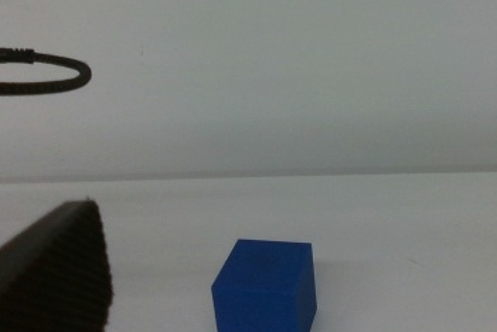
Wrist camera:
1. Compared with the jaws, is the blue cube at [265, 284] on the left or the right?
My answer: left.
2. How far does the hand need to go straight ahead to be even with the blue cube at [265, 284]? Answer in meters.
0.215m.
